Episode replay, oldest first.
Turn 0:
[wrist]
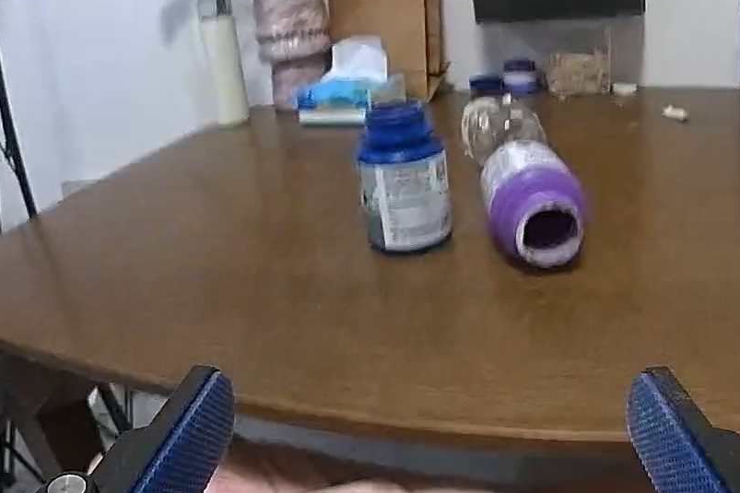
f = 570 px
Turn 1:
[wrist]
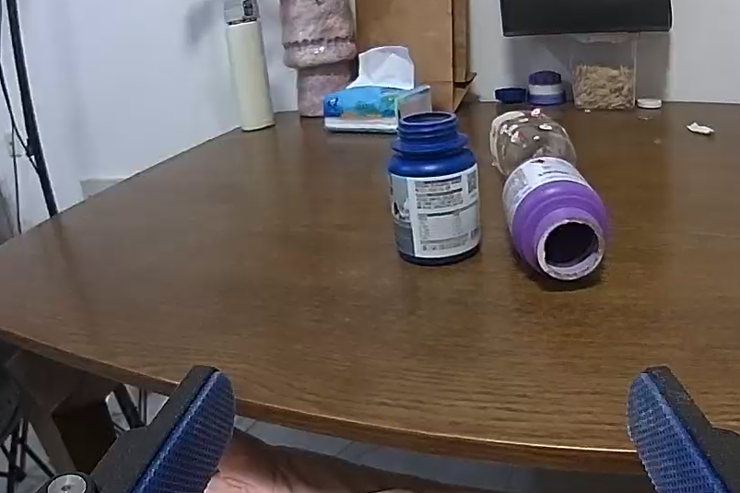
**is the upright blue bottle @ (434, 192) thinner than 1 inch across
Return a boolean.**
false

